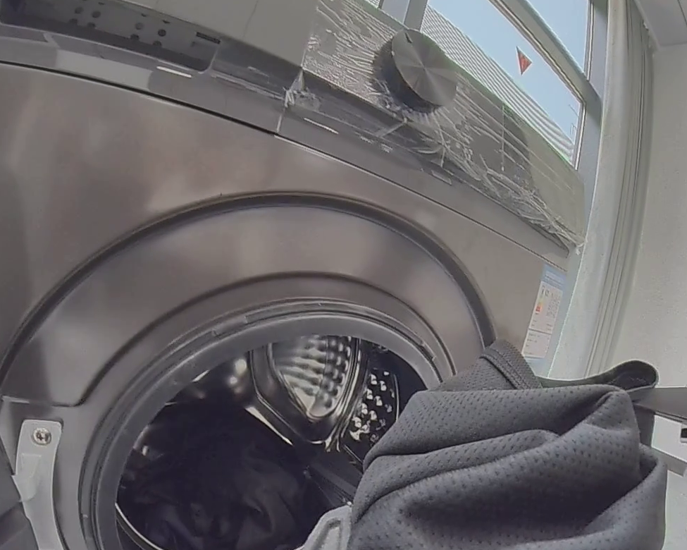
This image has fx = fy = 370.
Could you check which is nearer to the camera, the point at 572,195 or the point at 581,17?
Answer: The point at 572,195.
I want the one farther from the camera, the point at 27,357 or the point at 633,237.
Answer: The point at 633,237.
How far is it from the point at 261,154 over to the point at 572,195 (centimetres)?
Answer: 34.7 cm.
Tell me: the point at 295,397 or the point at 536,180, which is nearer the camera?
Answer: The point at 536,180.
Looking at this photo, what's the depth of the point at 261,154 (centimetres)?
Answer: 19.9 cm.
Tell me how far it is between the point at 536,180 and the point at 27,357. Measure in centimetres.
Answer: 41.0 cm.
